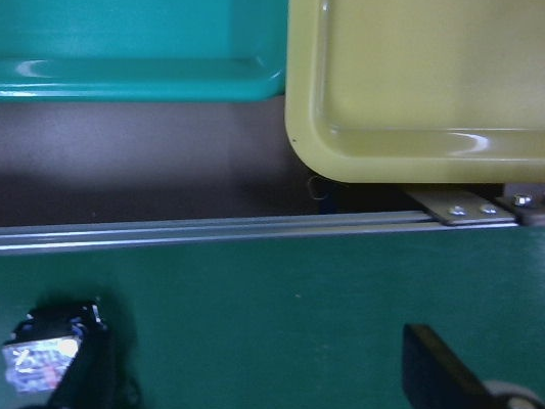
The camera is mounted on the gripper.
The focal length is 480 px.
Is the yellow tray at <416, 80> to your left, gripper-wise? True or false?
false
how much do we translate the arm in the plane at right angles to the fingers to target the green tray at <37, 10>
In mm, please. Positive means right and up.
(-110, 130)
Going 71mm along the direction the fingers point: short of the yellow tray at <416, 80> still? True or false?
true
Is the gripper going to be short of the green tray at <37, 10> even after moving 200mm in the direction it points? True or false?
false
